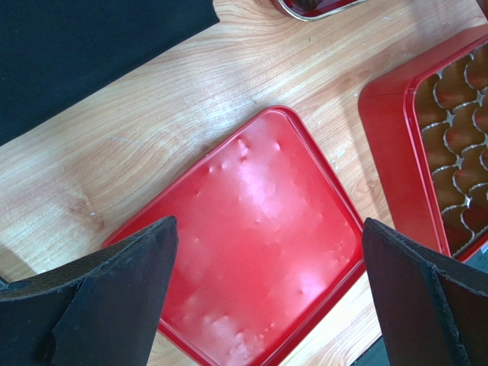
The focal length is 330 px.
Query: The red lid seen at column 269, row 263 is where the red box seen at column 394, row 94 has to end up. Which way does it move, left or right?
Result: left
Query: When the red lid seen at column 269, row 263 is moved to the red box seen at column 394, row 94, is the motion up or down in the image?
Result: up
